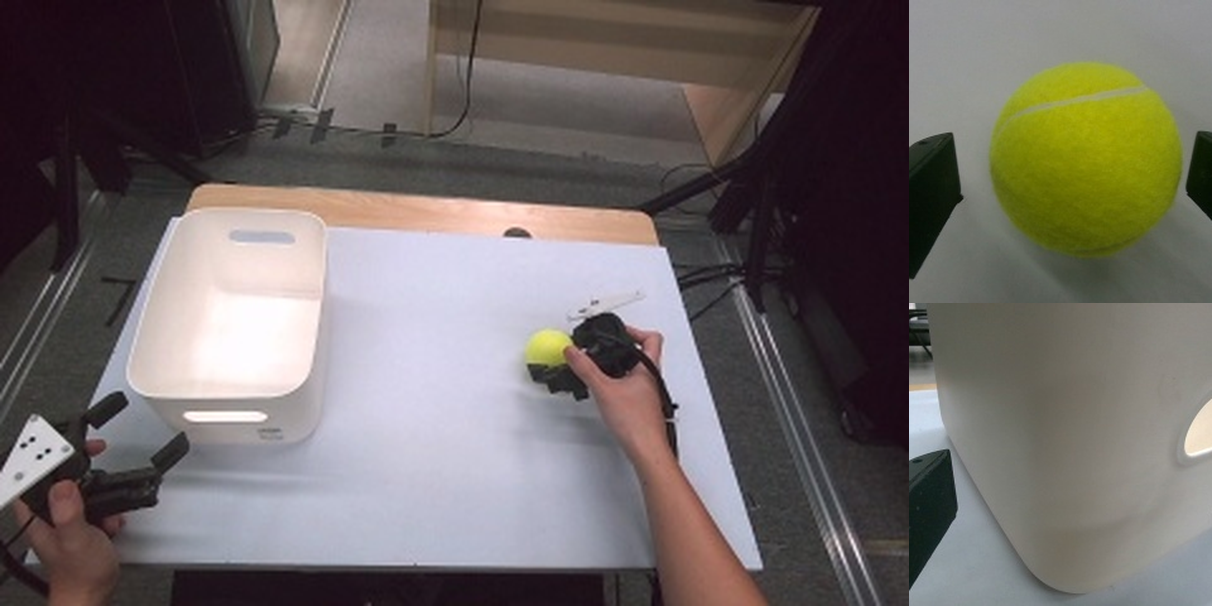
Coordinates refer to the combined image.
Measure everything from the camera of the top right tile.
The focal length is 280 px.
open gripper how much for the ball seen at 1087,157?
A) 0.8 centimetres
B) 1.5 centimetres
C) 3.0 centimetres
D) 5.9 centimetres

D

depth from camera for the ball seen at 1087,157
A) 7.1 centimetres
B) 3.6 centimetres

A

